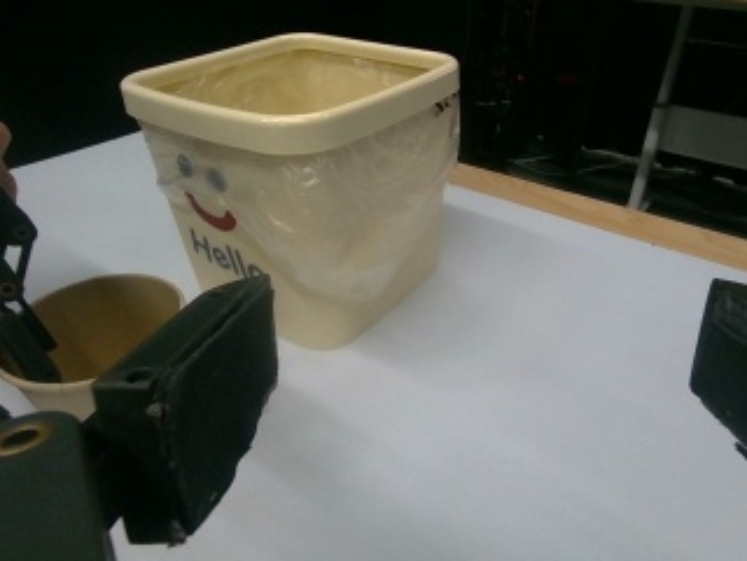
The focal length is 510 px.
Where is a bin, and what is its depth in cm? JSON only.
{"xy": [297, 122], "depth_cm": 22.9}
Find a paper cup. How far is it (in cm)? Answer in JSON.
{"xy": [106, 312], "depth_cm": 24.5}
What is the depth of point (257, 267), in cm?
29.6
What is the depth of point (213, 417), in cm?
7.2
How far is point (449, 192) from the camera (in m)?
0.505
